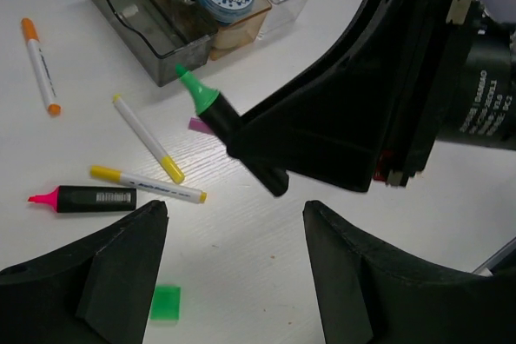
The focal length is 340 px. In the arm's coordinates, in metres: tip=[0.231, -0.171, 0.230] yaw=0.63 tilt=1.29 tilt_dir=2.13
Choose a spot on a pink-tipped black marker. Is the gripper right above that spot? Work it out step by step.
Pink-tipped black marker: pixel (68, 199)
Where the gripper would land: (190, 265)
Gap right in the picture: about -0.122 m
Gap up in the picture: about 0.055 m
Picture right, in the arm's axes = (cos(yaw), sin(yaw)) = (cos(0.63), sin(0.63)) = (0.808, 0.589)
Picture up, in the arm's axes = (-sin(yaw), cos(yaw)) = (-0.589, 0.808)
Move = gap right * picture right + gap up * picture up = -0.122 * (0.808, 0.589) + 0.055 * (-0.589, 0.808) = (-0.131, -0.027) m
Target = tip + move = (0.231, -0.171) + (-0.131, -0.027) = (0.100, -0.198) m
Distance to move = sqrt((-0.131)^2 + (-0.027)^2) = 0.134 m
Lined up (within 0.02 m)? 0.134 >= 0.02, so no
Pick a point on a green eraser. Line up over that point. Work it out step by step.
Green eraser: pixel (164, 309)
Where the gripper would land: (190, 265)
Gap right in the picture: about -0.022 m
Gap up in the picture: about -0.042 m
Picture right, in the arm's axes = (cos(yaw), sin(yaw)) = (cos(0.63), sin(0.63)) = (0.808, 0.589)
Picture up, in the arm's axes = (-sin(yaw), cos(yaw)) = (-0.589, 0.808)
Move = gap right * picture right + gap up * picture up = -0.022 * (0.808, 0.589) + (-0.042) * (-0.589, 0.808) = (0.007, -0.047) m
Target = tip + move = (0.231, -0.171) + (0.007, -0.047) = (0.238, -0.218) m
Distance to move = sqrt(0.007^2 + (-0.047)^2) = 0.048 m
Lined up already (within 0.02 m)? 0.048 >= 0.02, so no
